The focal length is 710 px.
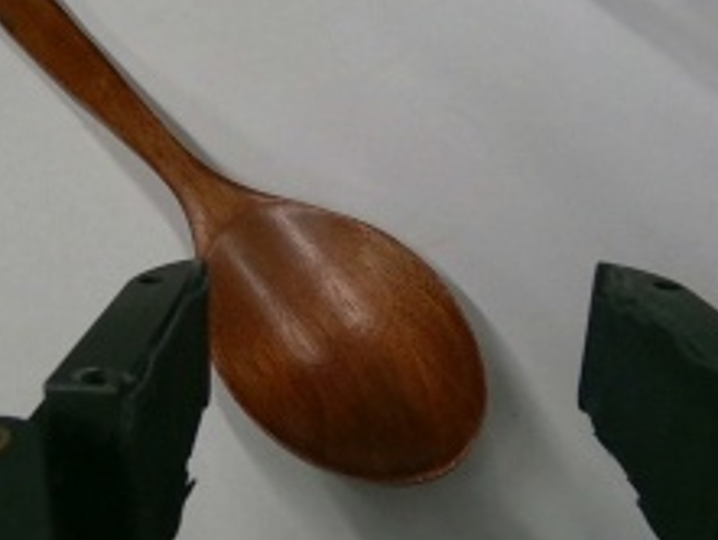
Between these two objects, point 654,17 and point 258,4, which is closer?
point 654,17

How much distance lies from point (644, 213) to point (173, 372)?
10.1 centimetres

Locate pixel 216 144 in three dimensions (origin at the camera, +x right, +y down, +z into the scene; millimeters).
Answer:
(-34, -29, 164)

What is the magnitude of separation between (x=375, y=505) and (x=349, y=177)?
6.8 cm

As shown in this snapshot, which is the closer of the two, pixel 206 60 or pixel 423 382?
pixel 423 382

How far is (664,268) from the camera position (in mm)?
134

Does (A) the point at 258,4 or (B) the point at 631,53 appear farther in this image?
(A) the point at 258,4

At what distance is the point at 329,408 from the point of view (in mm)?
102

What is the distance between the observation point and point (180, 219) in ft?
0.512

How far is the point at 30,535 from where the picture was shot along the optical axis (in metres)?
0.052

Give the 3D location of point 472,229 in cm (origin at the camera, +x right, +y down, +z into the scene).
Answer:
(2.3, -0.8, 14.4)

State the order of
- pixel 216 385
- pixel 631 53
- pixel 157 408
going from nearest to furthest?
pixel 157 408, pixel 216 385, pixel 631 53

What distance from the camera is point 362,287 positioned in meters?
0.107

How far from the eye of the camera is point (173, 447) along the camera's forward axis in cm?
7.5

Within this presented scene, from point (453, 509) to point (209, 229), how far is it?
69mm

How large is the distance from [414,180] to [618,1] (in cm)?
6.6

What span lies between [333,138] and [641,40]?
0.072 metres

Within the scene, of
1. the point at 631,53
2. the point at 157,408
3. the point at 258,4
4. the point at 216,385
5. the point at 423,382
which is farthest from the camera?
the point at 258,4

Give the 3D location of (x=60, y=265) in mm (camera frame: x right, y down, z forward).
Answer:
(-67, -1, 156)

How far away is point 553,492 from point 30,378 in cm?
10.5

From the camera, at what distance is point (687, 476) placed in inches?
2.93

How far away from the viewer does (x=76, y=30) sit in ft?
0.614

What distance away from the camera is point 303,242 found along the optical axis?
117 millimetres
